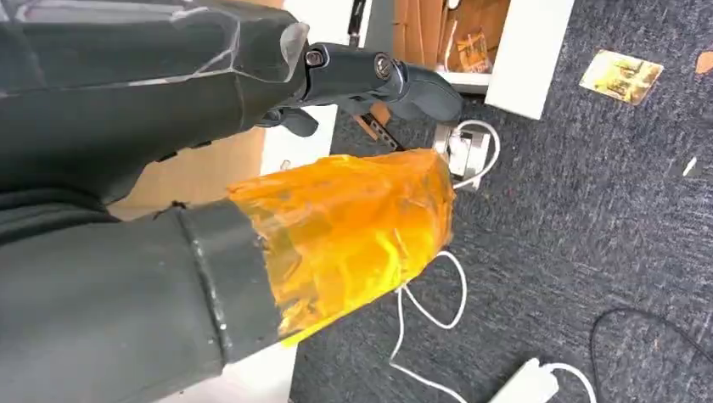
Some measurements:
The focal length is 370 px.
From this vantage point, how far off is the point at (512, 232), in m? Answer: ~0.617 m
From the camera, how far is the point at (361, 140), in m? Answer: ~0.892 m
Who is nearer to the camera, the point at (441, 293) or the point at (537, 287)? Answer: the point at (537, 287)
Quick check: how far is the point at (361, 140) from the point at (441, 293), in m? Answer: ~0.406 m
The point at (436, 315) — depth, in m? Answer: ~0.727 m
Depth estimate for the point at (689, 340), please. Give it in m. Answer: ~0.451 m
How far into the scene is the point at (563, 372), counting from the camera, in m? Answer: ~0.558 m
